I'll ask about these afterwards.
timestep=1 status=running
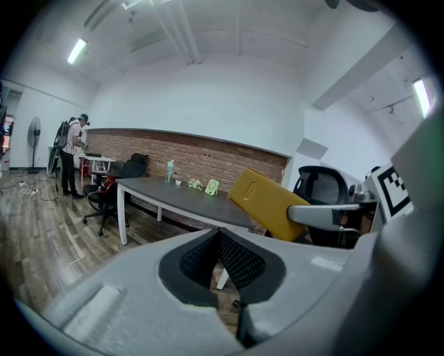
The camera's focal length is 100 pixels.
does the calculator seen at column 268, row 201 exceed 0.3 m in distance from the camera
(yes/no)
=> no
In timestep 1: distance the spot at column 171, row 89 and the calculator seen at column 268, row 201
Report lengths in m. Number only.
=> 2.15
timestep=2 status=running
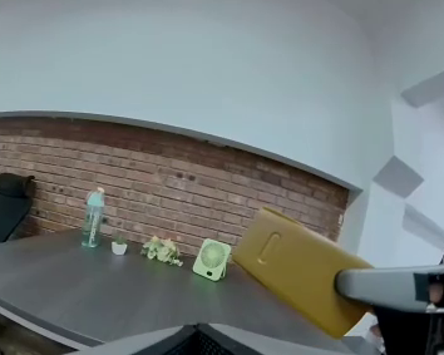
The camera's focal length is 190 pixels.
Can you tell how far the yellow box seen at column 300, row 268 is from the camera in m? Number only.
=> 0.17
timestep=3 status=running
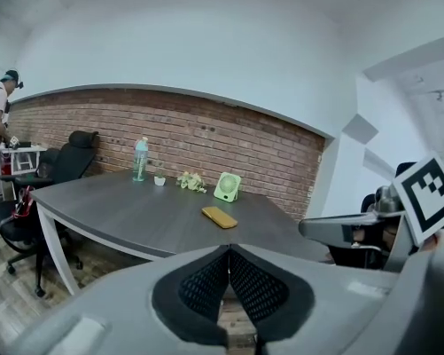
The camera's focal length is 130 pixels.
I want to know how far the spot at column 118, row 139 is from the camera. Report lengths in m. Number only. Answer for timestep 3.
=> 1.04
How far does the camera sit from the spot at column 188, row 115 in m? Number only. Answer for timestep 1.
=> 1.36
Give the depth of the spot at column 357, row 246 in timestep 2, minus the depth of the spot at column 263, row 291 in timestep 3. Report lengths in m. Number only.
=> 0.99
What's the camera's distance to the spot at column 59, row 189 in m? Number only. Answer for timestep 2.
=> 1.00
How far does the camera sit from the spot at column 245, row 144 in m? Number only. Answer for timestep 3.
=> 1.10
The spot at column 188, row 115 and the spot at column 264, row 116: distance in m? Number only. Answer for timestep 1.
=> 1.07
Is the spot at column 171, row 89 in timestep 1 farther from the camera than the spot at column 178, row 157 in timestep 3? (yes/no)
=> yes
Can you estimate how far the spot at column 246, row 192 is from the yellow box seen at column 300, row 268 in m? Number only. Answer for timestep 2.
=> 1.00
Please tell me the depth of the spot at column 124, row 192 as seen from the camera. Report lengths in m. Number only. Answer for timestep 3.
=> 0.58
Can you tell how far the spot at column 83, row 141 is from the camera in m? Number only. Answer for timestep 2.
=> 1.08
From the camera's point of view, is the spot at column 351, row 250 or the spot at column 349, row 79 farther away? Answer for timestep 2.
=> spot at column 349, row 79
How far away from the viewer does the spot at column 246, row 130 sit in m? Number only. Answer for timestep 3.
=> 1.08
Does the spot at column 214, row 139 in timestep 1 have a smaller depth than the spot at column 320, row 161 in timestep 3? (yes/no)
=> no
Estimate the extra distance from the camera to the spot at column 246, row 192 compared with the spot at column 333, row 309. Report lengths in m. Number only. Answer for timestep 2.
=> 1.03
